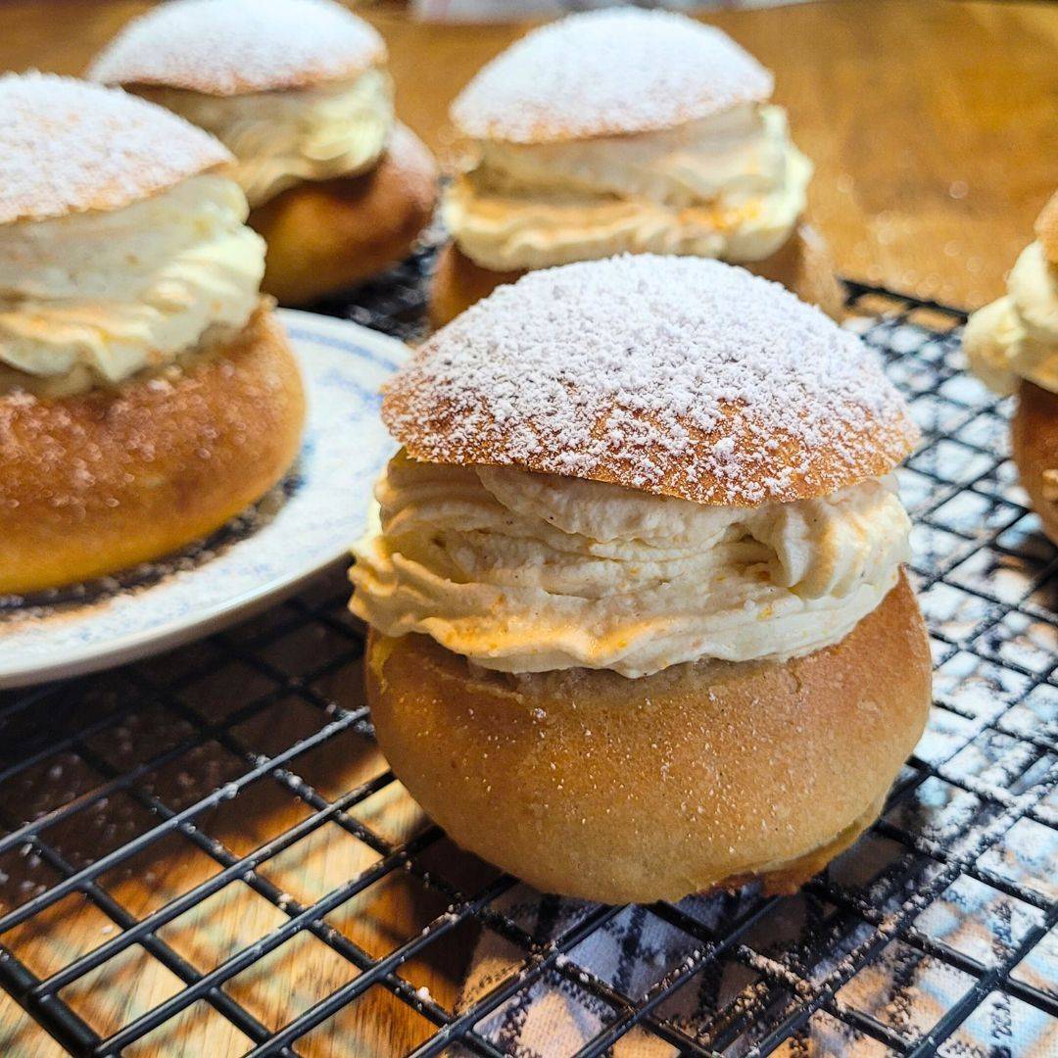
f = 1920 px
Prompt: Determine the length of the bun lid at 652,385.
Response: 7.8 centimetres

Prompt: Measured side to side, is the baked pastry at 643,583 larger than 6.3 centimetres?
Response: yes

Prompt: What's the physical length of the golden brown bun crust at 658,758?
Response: 8.1 centimetres

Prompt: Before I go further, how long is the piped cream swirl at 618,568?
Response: 8.4 centimetres

